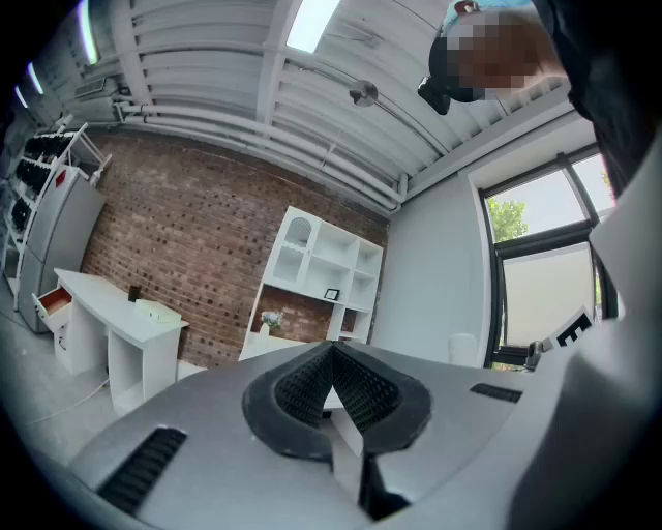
The point at (276, 230): more than 3ft from the lens or not? Format: JSON
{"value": true}
Depth estimate for the point at (416, 290), please. In feet, please. Format: JSON
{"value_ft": 5}
Distance of the point at (249, 177) from the lens? In feet, please. Format: JSON
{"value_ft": 5}
Report the depth value at the point at (274, 170). In feet, please. Format: JSON
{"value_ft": 5}
I'm wondering how far the point at (249, 177) is from the point at (237, 230). In feet, please. Format: JSON
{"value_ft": 2}
From where this photo was taken, how far away is the point at (237, 230)? In feet, please. Format: JSON
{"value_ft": 4}
